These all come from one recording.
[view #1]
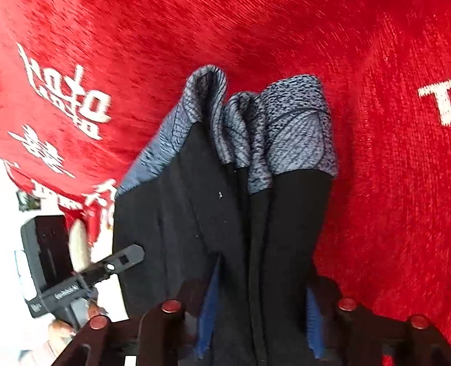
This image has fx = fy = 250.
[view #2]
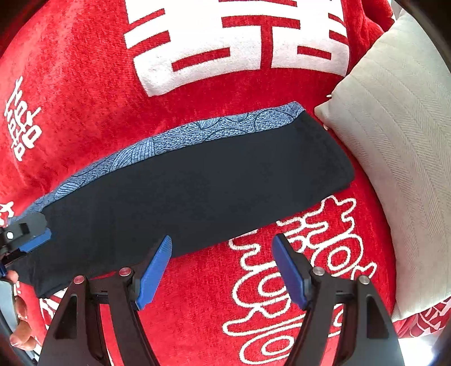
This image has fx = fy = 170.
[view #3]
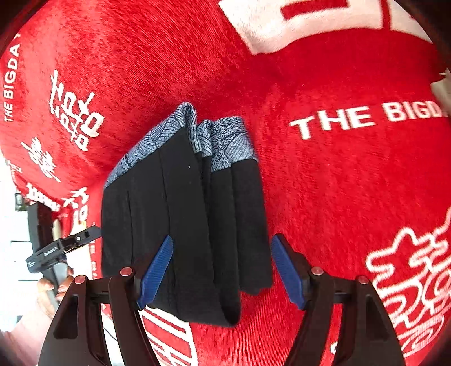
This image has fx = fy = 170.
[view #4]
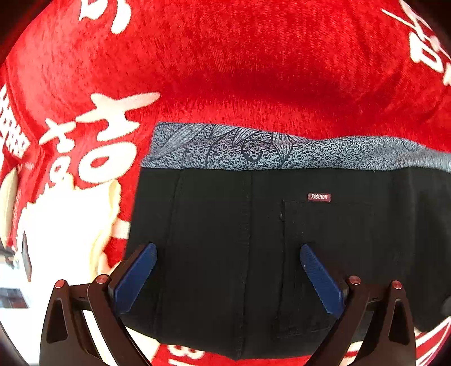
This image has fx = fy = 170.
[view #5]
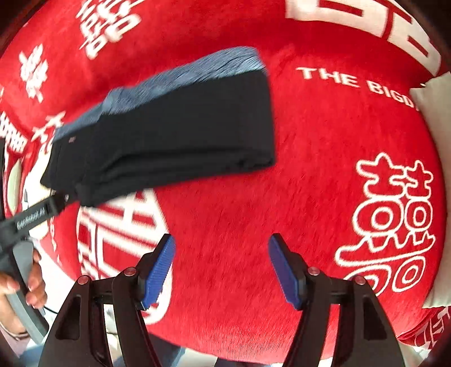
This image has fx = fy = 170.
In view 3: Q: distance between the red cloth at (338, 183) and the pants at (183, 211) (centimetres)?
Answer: Approx. 14 cm
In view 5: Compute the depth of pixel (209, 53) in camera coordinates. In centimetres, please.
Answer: Approx. 22 cm
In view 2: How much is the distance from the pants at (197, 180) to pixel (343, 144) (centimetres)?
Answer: Approx. 23 cm
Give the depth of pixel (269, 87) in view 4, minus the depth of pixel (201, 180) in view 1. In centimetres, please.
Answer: 4 cm
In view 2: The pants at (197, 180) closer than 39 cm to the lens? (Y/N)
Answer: Y
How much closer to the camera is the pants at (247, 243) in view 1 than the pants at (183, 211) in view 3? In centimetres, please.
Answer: 2 cm
